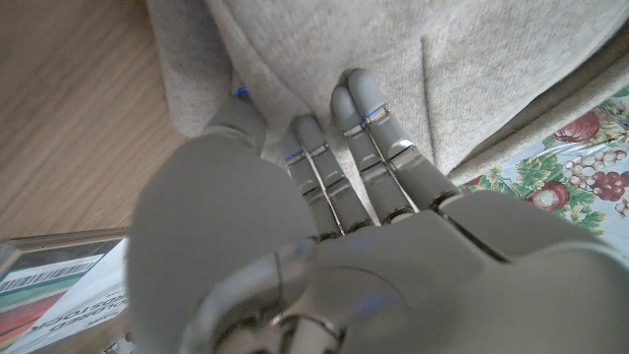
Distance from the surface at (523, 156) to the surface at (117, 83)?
67.3 cm
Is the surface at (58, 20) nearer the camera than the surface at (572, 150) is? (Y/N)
Y
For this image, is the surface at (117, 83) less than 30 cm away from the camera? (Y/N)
Y
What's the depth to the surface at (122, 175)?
17.1 cm
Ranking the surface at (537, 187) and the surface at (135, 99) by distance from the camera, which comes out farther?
the surface at (537, 187)
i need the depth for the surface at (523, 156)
47.9 cm
